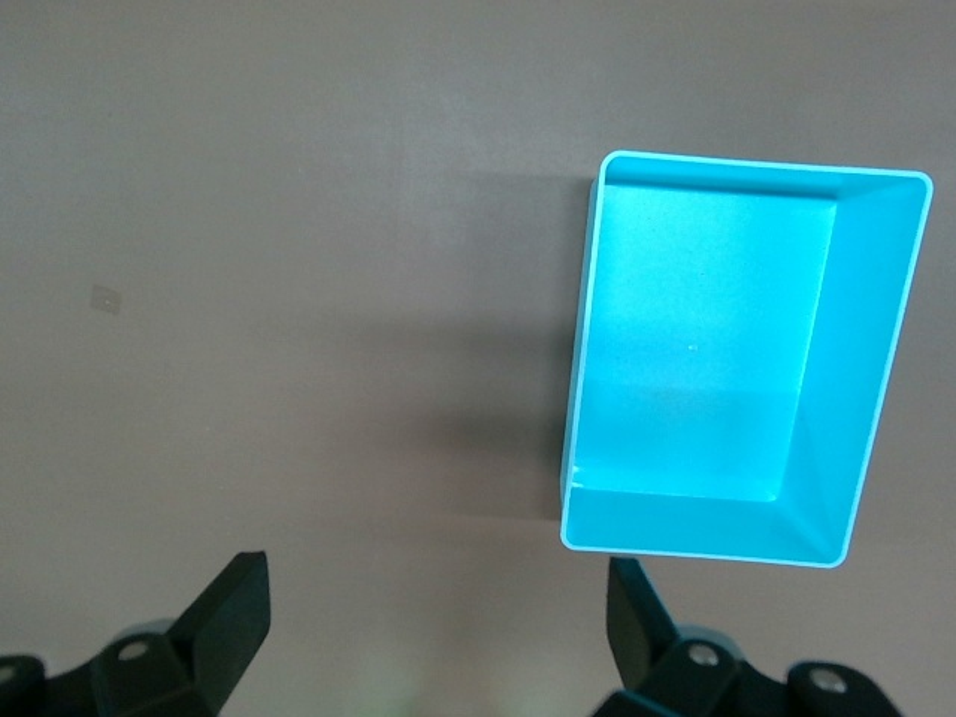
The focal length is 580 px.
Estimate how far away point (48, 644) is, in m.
0.64
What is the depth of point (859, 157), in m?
0.51
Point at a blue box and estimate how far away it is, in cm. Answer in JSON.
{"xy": [744, 284], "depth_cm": 53.6}
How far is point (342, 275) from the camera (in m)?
0.54
